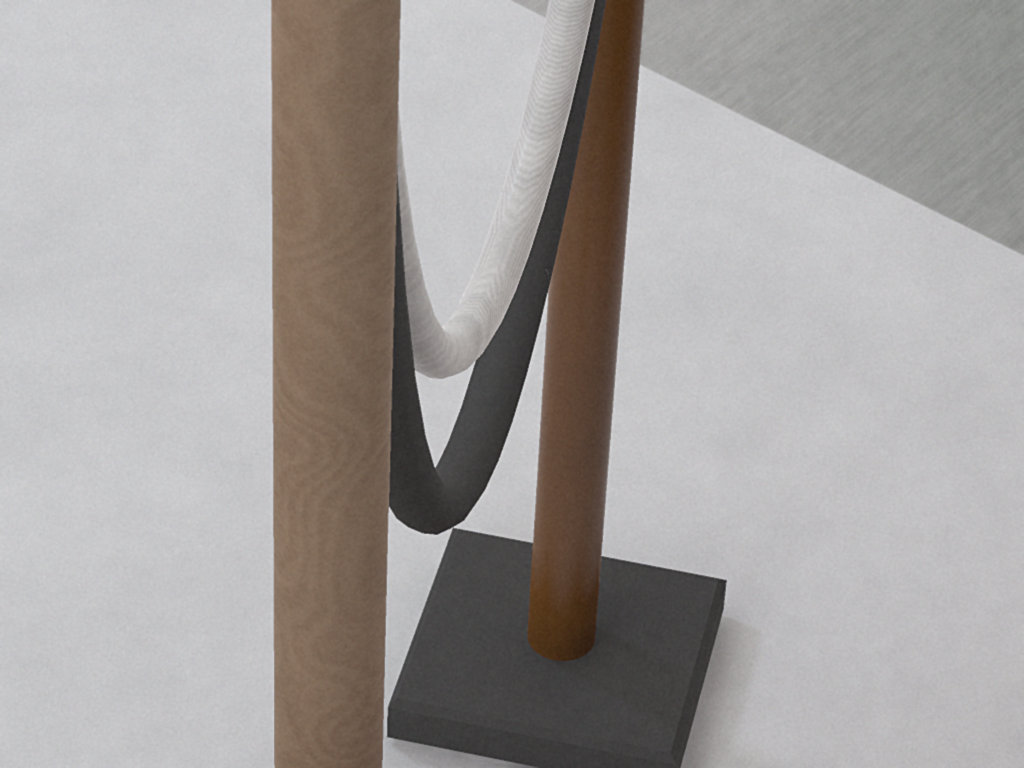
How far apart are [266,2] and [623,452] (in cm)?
24.0

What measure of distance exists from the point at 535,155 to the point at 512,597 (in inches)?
9.12

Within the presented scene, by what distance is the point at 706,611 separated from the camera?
0.95 m

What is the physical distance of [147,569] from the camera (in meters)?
0.98

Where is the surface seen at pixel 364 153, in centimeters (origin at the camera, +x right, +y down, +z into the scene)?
(-2.2, -3.5, 54.4)

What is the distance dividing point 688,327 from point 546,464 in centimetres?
17.6

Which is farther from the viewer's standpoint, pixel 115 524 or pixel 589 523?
pixel 115 524

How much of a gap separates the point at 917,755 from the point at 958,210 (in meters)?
1.42

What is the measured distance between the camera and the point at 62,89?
113.8cm

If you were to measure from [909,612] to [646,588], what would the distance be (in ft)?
0.24

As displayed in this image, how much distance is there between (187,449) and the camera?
1014 mm

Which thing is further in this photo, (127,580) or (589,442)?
(127,580)

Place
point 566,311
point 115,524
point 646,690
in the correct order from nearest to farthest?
point 566,311
point 646,690
point 115,524

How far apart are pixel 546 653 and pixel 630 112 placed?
6.81 inches

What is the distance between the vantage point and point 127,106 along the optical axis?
1.13 m

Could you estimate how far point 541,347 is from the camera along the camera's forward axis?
3.456 ft

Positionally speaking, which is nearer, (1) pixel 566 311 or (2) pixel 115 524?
(1) pixel 566 311

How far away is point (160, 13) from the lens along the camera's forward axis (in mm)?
1171

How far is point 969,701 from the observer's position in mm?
952

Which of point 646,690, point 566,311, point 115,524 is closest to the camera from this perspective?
point 566,311

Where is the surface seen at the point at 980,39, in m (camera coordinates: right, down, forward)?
(0.320, -0.236, 2.478)

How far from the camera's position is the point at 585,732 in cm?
91.8

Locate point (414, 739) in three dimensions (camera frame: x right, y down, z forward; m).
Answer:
(-0.025, 0.091, 0.930)
